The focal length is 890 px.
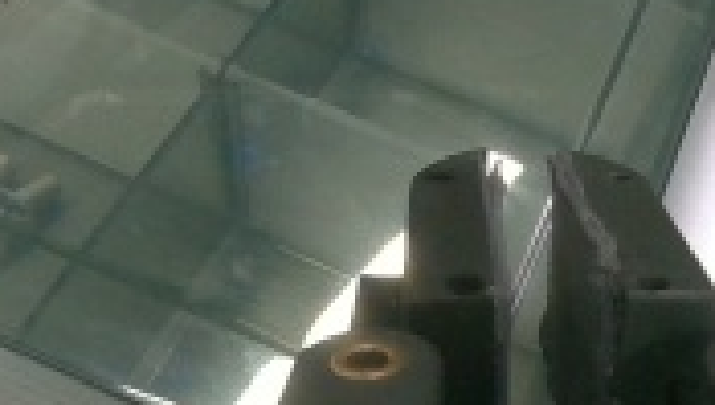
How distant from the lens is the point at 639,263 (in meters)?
0.085

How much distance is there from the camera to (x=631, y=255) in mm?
87

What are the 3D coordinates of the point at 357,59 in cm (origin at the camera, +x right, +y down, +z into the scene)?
(0.1, -3.2, 21.1)

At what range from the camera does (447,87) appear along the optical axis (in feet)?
0.678

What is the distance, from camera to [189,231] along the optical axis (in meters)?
0.169

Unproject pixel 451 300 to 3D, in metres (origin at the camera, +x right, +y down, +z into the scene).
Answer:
(0.009, 0.009, 0.083)

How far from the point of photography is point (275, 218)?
0.560 ft

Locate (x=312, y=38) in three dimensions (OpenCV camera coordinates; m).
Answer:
(-0.009, -0.036, 0.210)

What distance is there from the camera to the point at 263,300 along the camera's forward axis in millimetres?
163

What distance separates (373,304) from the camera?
0.295 ft

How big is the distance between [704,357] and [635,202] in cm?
2.8

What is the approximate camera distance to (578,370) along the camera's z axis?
91 millimetres

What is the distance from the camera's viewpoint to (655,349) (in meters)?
0.080
